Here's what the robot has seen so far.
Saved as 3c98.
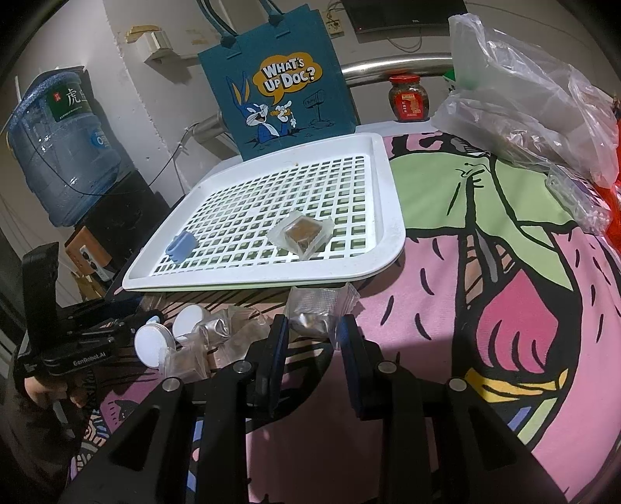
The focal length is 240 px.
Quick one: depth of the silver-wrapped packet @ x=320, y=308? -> 4.8 inches
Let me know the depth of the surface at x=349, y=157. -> 12.0 inches
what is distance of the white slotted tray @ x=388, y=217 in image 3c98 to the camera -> 6.0 inches
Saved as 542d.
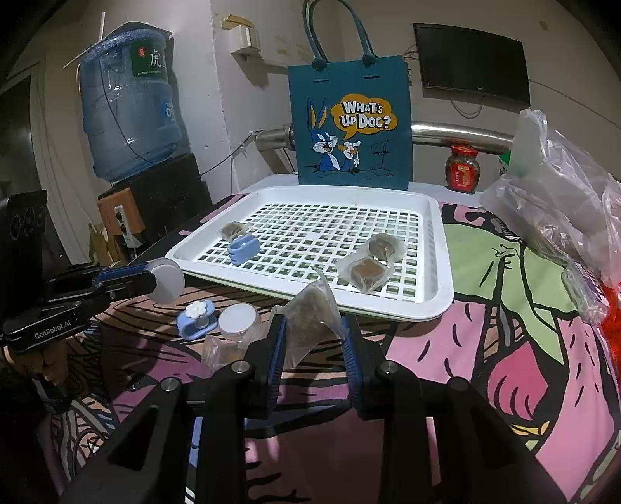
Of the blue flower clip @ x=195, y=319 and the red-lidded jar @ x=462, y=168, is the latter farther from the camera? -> Yes
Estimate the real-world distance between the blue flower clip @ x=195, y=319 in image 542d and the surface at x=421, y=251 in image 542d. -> 9.6 inches
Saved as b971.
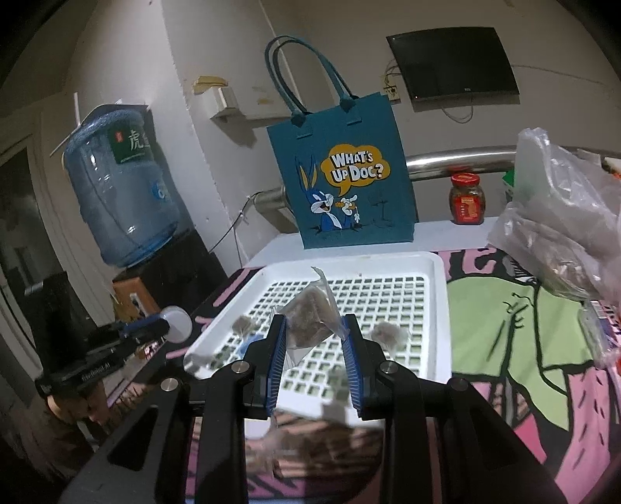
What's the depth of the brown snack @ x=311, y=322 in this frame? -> 4.6 inches
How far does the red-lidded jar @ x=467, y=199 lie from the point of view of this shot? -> 15.4 inches
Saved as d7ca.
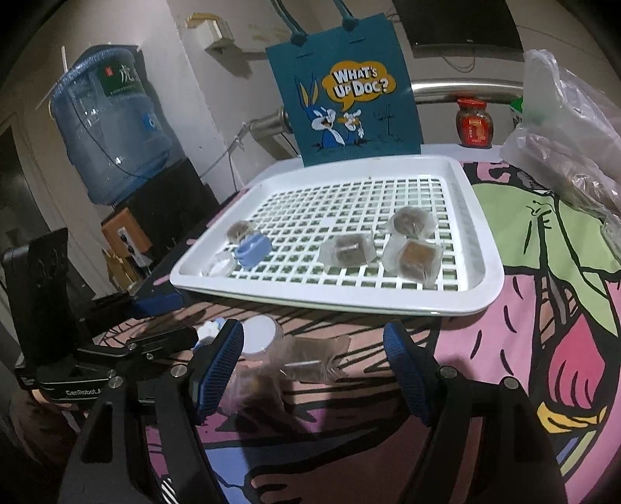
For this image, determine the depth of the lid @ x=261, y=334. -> 6.8 inches
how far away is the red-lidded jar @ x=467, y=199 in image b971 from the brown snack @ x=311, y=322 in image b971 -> 17.4 inches
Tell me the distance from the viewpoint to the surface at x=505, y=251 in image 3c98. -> 5.3 inches
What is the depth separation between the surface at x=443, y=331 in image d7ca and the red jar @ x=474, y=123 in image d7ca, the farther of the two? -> 7.3 inches
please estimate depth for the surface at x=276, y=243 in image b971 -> 25.8 inches
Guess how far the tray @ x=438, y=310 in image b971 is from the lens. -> 8.7 inches
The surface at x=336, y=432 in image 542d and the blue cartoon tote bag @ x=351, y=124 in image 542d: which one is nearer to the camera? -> The surface at x=336, y=432 in image 542d
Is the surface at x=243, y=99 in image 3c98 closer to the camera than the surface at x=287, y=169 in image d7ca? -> Yes
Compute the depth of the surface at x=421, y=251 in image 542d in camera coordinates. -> 9.9 inches
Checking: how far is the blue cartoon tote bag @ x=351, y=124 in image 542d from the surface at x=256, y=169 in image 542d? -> 12.8 inches
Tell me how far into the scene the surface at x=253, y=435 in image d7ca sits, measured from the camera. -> 4.7 inches
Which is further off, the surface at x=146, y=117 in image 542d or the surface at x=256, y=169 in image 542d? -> The surface at x=256, y=169 in image 542d
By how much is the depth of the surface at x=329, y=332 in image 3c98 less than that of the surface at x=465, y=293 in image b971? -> 5.8 inches
